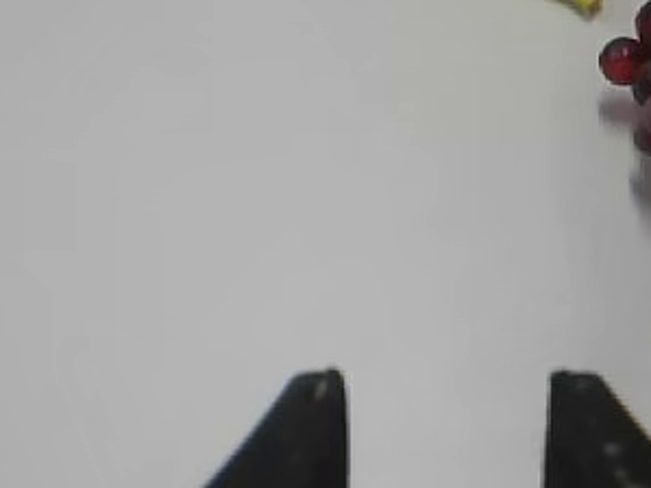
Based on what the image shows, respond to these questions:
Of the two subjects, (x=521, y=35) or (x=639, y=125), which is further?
(x=521, y=35)

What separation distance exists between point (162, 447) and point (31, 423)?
0.045 metres

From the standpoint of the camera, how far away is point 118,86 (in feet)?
1.440

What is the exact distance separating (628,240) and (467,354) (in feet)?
0.233

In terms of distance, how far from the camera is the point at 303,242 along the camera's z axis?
1.264 ft

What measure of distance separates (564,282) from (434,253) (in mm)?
46

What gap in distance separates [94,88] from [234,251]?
0.339 ft

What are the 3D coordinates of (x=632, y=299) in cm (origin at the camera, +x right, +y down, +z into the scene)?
(10.3, 1.9, 35.4)

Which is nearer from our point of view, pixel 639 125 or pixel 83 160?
pixel 639 125

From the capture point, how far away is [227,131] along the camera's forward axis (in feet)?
1.371

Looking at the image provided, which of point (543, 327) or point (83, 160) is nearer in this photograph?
point (543, 327)

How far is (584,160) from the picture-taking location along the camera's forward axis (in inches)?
15.27

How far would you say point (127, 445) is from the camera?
13.91 inches

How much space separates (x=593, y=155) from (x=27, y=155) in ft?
0.710

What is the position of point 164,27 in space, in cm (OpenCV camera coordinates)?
(-6.8, -9.1, 45.4)

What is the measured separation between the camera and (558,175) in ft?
1.266

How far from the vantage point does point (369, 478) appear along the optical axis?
13.18 inches

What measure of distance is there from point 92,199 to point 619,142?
0.198 m

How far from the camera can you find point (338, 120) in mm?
414

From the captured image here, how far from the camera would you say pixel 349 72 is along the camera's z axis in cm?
42.7

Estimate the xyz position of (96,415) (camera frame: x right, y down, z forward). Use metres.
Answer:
(-0.073, 0.055, 0.361)
